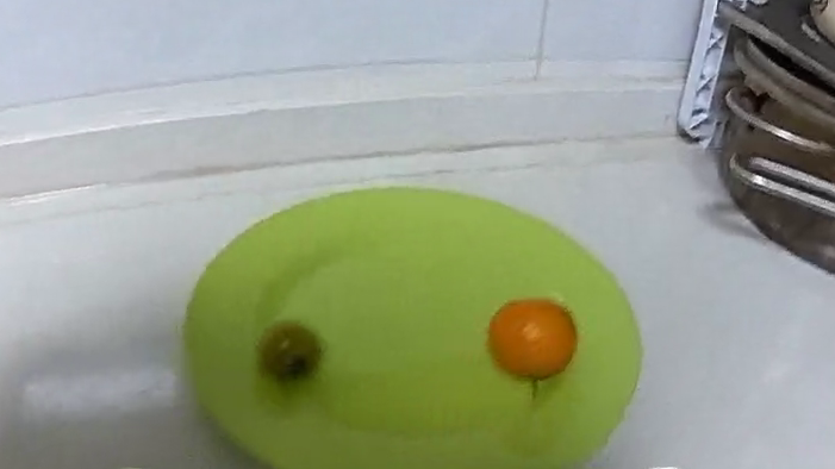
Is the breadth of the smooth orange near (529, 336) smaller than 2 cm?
no
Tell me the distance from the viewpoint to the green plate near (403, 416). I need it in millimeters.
Seen from the camera, the green plate near (403, 416) lies at a depth of 324 mm.
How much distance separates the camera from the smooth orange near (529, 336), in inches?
The smooth orange near (529, 336) has a depth from the camera of 12.7 in.
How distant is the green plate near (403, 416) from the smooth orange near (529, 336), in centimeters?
The distance from the smooth orange near (529, 336) to the green plate near (403, 416) is 6.7 cm.
